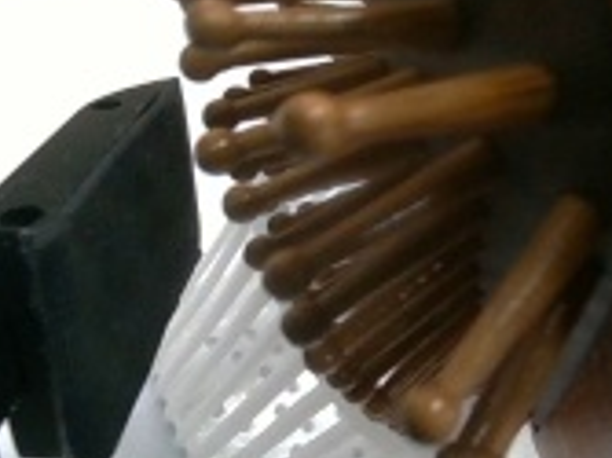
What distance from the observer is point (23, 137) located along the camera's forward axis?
228mm

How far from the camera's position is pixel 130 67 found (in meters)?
0.26

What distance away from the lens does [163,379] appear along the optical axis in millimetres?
199

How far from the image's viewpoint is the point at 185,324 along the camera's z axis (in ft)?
0.60

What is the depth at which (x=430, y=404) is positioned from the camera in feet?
0.12

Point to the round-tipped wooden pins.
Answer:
(382, 122)
